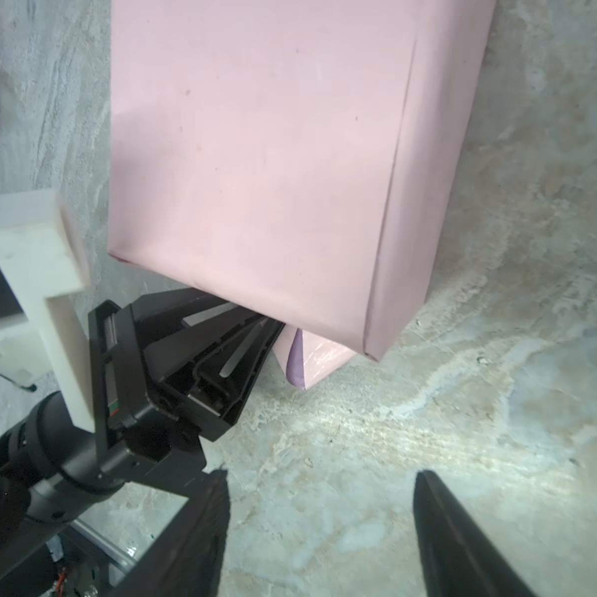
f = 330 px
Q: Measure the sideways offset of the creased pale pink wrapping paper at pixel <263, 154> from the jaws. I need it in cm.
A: Close to 2.5cm left.
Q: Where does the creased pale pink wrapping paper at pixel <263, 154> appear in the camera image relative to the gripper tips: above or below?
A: The creased pale pink wrapping paper at pixel <263, 154> appears above the gripper tips in the camera image.
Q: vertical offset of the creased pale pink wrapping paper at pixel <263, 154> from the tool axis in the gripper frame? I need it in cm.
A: It's 7.7cm up in the gripper's frame.
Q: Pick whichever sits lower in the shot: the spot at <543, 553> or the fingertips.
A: The spot at <543, 553> is lower in the shot.
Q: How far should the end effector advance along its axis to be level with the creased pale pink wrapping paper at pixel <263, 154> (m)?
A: Something like 0.071m.
